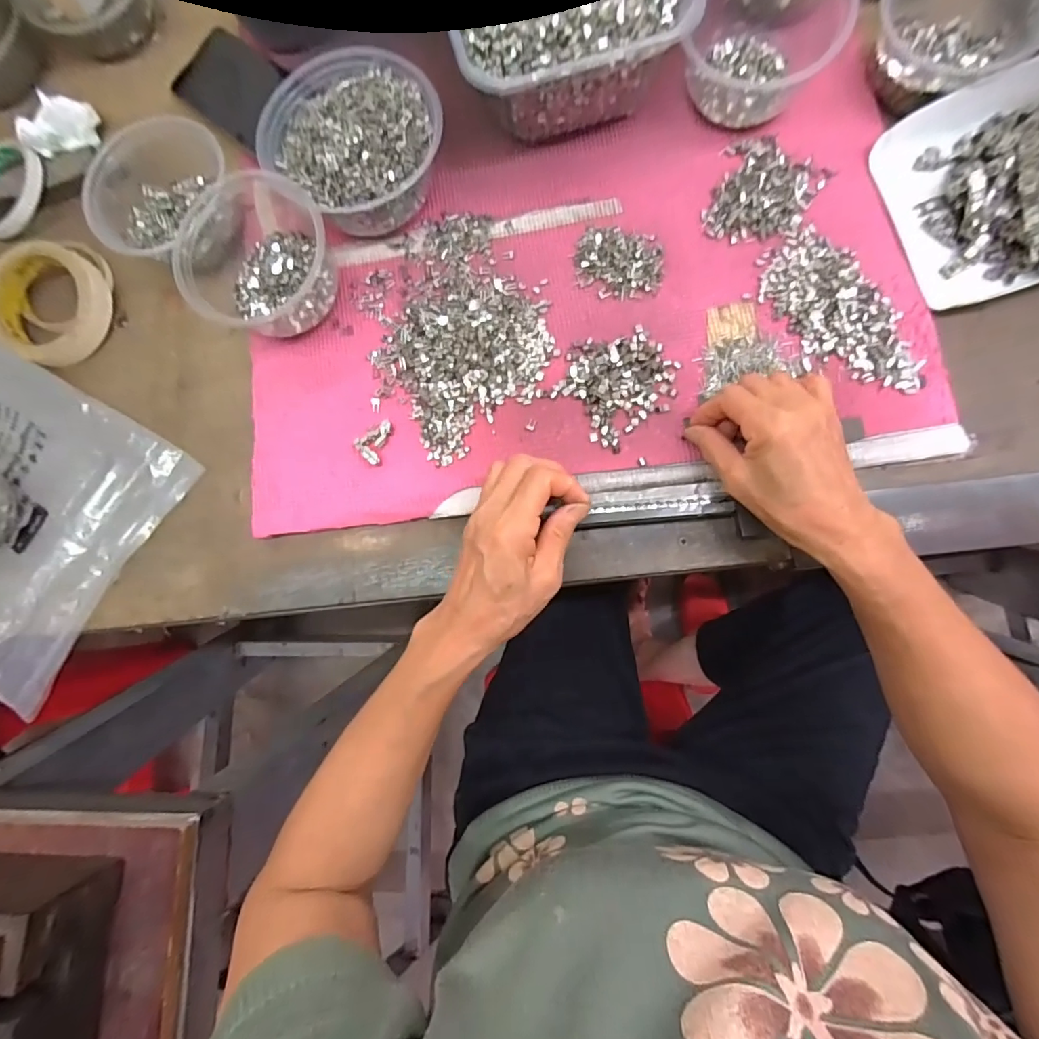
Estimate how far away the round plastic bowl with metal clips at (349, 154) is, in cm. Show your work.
Opposite edges: (358, 46), (358, 238)
Real size ≈ 15.2 cm
Size in the image = 238 - 46 = 192 px
Focal length ≈ 510 px
Distance from the camera = focal length · real size / size in the image = 510 · 15.2 / 192 = 40.4 cm
